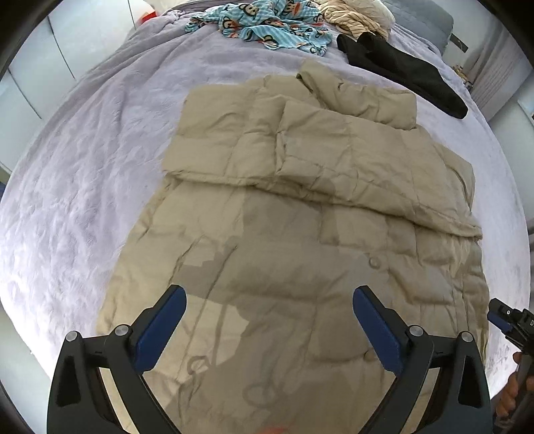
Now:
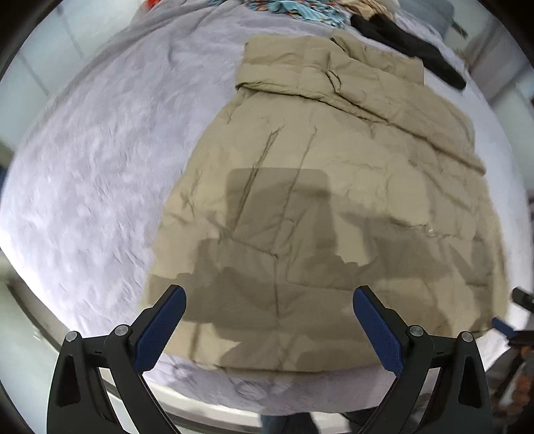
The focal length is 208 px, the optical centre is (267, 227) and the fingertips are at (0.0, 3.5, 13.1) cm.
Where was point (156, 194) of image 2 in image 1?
[94, 301]
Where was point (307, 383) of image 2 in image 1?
out of view
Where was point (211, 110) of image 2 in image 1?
[138, 204]
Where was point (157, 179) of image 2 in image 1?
[95, 285]
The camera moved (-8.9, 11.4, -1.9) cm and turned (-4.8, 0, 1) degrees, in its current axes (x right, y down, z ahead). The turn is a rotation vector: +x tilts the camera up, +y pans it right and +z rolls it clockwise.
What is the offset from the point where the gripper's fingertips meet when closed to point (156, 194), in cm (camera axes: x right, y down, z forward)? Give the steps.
In image 1: (94, 301)
Lens distortion: too large to triangulate
Estimated depth ≈ 20.4 cm
Right of the camera ≈ -12.3 cm
Down from the camera ≈ -3.7 cm
Offset = (right, down, depth) - fingertips = (-12.3, -3.7, 20.4) - (0.0, 3.5, 13.1) = (-12.3, -7.2, 7.3) cm
Between the fingers? no
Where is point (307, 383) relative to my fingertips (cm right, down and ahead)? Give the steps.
In image 1: out of view, so can't triangulate
Estimated depth ≈ 14.2 cm
Right of the camera ≈ 3.5 cm
Down from the camera ≈ 13.7 cm
Offset = (right, down, depth) - fingertips = (3.5, 13.7, 14.2) - (0.0, 3.5, 13.1) = (3.5, 10.2, 1.1) cm
Between the fingers? no
